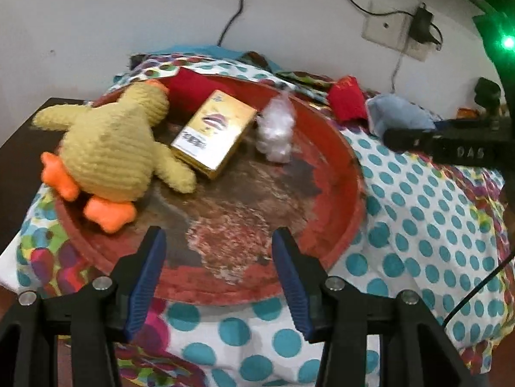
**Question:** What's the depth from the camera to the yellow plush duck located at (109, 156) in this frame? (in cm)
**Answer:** 19.6 cm or so.

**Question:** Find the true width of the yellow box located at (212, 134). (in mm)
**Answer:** I'd say 56 mm.

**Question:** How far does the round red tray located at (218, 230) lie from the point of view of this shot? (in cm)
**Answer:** I'd say 23.4 cm.

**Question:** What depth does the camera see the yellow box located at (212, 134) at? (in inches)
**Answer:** Maybe 10.5 in.

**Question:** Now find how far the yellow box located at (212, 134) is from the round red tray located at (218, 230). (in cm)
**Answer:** It's about 9.5 cm.

